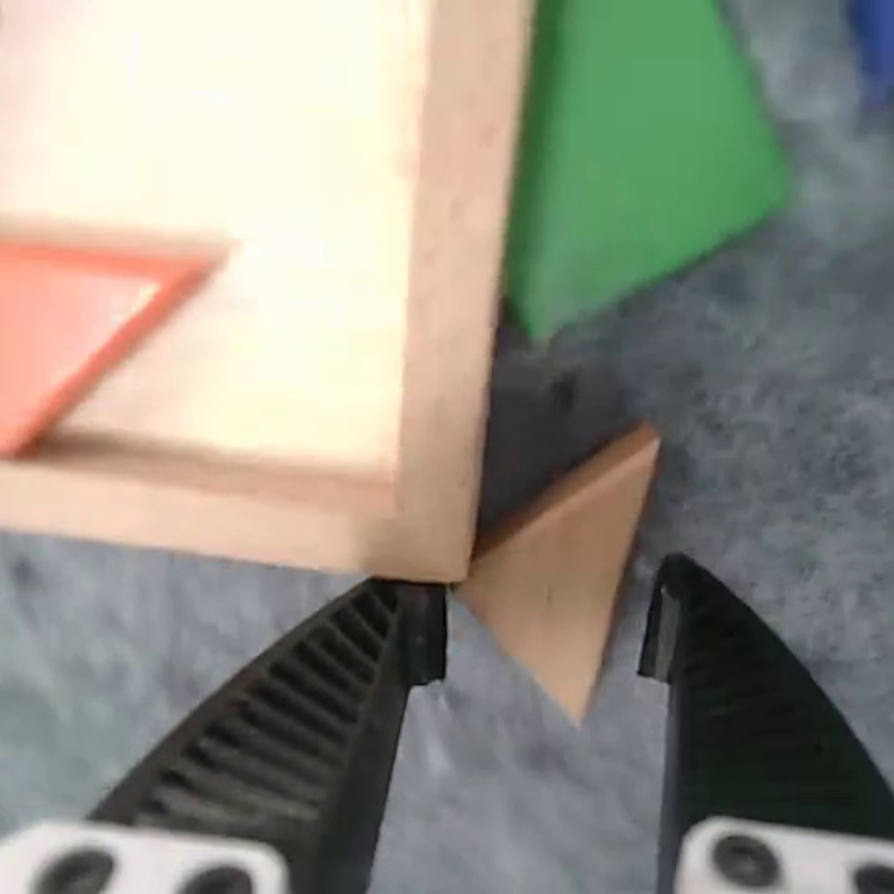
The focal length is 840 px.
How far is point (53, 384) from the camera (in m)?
0.106
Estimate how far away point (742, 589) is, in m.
0.129
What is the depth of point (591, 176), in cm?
9.7
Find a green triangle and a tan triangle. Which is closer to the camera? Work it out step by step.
Green triangle: pixel (637, 149), depth ≈ 9.6 cm
Tan triangle: pixel (561, 561), depth ≈ 11.9 cm
Compare the depths: 9.6 < 11.9
Closer: green triangle
